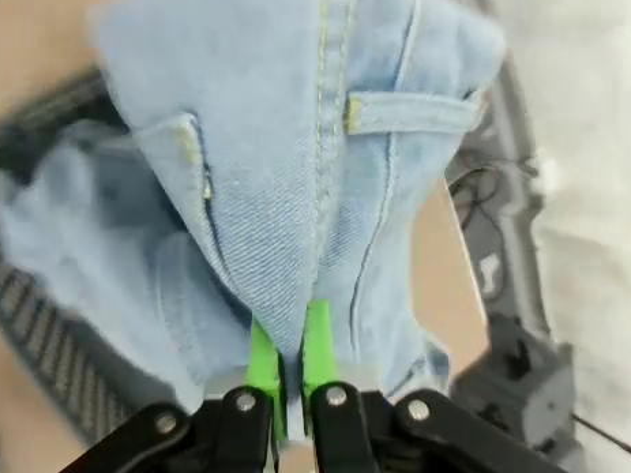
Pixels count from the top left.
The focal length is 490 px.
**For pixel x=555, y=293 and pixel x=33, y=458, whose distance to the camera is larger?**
pixel x=555, y=293

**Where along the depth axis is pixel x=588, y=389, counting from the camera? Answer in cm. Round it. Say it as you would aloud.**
one hundred eighty-seven centimetres

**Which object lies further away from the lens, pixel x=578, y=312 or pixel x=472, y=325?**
pixel x=578, y=312

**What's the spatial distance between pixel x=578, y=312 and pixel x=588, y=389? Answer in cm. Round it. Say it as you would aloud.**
forty-one centimetres

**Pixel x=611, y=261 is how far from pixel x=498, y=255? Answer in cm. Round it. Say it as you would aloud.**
forty-five centimetres

